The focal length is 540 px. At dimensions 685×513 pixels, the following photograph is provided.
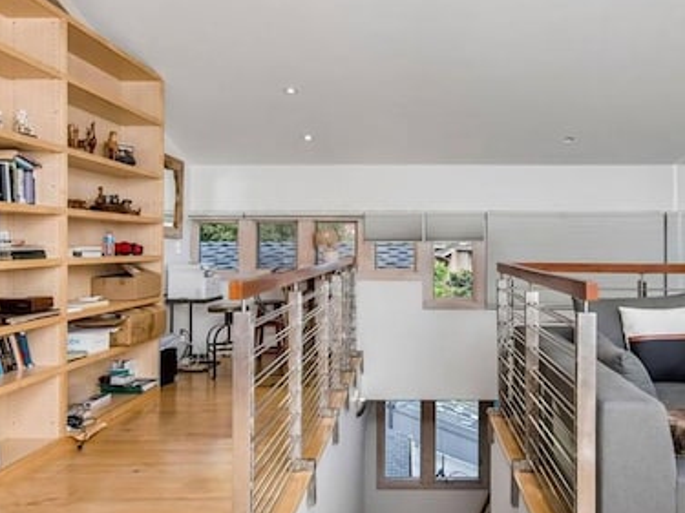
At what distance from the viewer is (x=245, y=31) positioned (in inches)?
141

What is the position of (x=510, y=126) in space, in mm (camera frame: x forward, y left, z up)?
(4588, -1495, 1146)

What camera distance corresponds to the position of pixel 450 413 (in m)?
6.16

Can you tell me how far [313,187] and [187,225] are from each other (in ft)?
4.34

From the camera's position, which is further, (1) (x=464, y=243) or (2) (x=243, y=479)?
(1) (x=464, y=243)

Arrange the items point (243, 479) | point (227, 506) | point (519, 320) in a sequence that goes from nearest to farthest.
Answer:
1. point (243, 479)
2. point (227, 506)
3. point (519, 320)

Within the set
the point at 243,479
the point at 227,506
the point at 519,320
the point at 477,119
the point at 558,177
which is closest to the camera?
the point at 243,479

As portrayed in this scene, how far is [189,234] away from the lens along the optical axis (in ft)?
18.8

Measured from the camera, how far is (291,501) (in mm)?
2173

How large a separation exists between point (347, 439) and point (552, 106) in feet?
9.96

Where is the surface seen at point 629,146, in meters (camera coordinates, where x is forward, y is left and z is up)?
(4.82, -2.74, 1.05)

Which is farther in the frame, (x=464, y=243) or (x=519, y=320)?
(x=464, y=243)

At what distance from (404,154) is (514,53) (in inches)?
71.6

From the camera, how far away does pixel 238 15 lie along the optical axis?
3438 millimetres

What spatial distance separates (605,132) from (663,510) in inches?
146

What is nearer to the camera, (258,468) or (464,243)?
(258,468)

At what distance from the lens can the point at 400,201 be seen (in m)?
5.51

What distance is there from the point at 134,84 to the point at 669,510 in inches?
160

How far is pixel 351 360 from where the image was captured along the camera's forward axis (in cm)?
449

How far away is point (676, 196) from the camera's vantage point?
17.0ft

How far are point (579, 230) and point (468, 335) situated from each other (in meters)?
1.60

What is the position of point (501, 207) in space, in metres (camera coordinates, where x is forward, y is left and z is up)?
(5.41, -1.66, 0.51)

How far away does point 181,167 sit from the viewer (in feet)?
17.9
